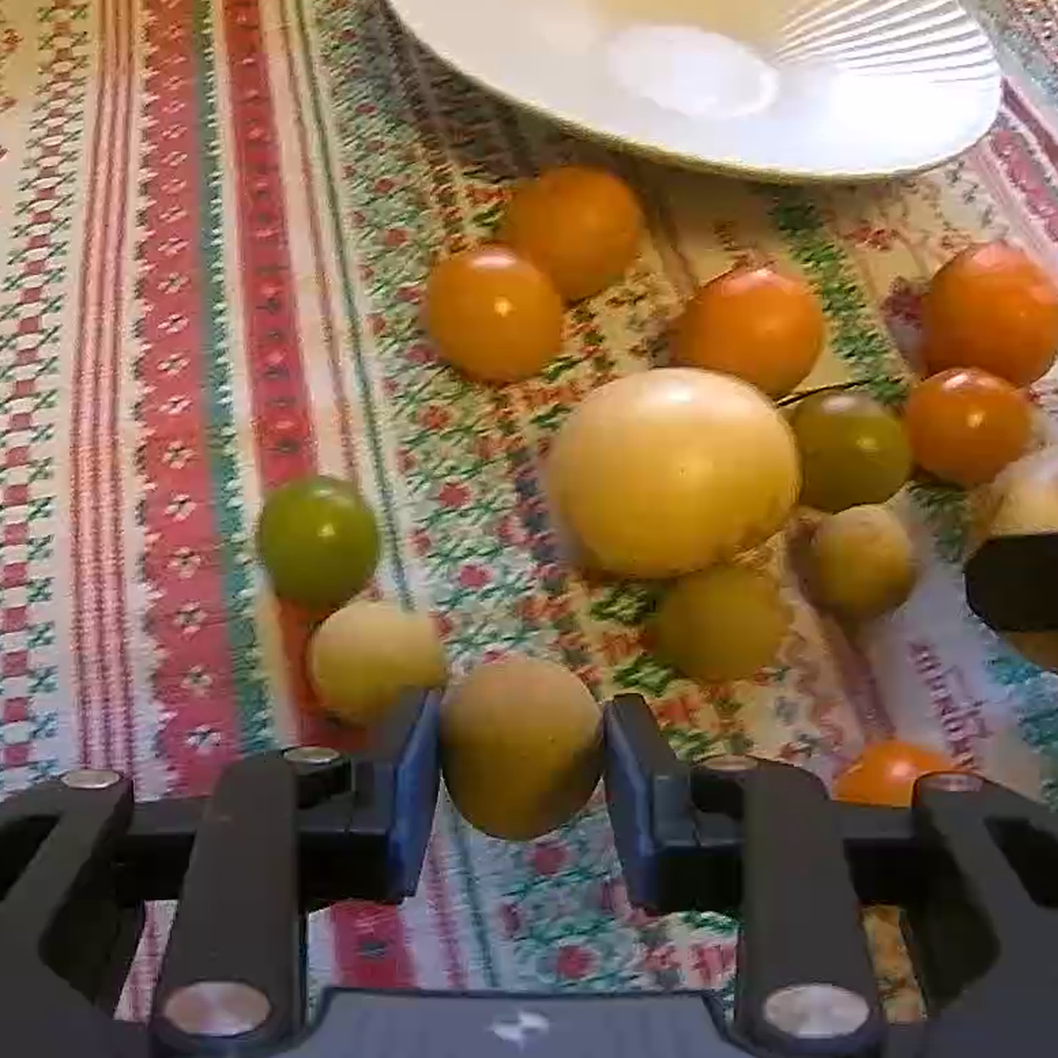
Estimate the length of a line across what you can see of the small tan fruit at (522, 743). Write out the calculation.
True size ≈ 2.8 cm
Edges: (522, 655), (522, 840)
Size in pixels = 840 - 655 = 185 px
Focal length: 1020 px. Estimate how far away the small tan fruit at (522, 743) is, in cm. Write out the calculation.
Depth = focal length * true size / size in pixels = 1020 * 2.8 / 185 = 15.4 cm
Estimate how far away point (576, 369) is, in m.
0.268
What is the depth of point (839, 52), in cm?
34.2
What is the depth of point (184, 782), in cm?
19.4
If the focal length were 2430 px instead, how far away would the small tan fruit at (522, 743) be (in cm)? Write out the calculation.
Depth = focal length * true size / size in pixels = 2430 * 2.8 / 185 = 36.8 cm
